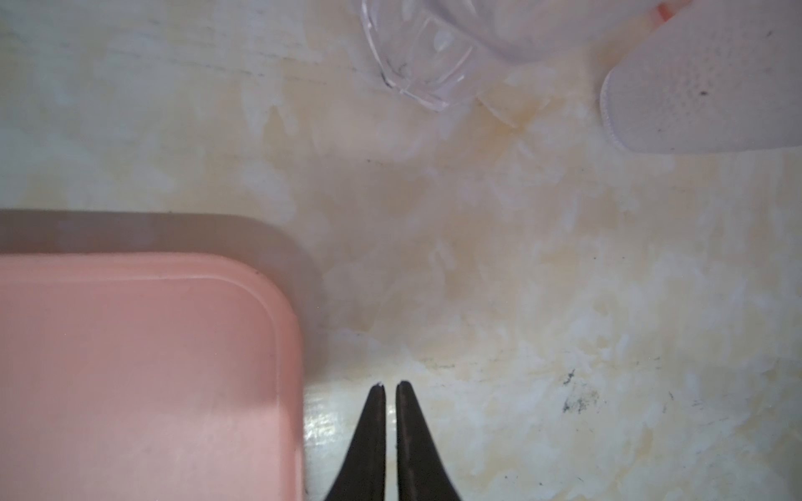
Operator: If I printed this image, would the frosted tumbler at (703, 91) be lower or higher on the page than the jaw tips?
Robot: Higher.
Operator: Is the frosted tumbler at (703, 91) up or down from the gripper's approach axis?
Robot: Up.
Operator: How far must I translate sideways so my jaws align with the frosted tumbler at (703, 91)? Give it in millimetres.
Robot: 126 mm to the right.
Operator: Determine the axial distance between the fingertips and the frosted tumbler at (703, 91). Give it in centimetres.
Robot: 6.1 cm.
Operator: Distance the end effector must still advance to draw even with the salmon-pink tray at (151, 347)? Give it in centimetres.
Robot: 1.2 cm.
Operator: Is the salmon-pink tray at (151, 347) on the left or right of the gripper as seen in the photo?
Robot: Left.
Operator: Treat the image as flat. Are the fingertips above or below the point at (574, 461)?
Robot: Above.
